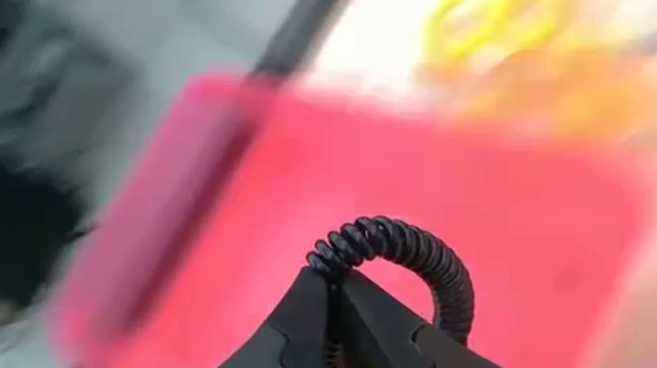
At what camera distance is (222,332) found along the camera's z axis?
0.243 metres

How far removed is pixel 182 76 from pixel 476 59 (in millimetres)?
1990

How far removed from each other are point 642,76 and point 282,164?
0.602ft

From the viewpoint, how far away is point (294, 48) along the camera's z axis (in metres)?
0.343

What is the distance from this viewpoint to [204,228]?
0.960 feet

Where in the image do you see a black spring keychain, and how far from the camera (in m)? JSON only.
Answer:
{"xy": [449, 283], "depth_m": 0.112}

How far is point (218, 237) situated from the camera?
0.915 feet

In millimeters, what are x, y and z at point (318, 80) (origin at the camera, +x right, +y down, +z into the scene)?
(-8, -72, 319)

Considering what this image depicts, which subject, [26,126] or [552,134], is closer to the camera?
[552,134]

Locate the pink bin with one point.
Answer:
[427, 223]

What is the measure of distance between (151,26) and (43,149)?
2.902 ft

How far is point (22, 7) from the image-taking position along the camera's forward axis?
1986mm

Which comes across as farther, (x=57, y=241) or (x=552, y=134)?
(x=57, y=241)

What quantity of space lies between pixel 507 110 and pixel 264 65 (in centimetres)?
18.4

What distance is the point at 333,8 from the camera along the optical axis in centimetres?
35.2

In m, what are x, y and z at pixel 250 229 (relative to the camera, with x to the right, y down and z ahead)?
(-0.048, 0.028, 0.269)

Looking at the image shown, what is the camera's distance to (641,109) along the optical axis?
0.617ft

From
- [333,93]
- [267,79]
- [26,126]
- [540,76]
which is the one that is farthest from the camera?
[26,126]

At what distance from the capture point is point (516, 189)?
0.613 feet
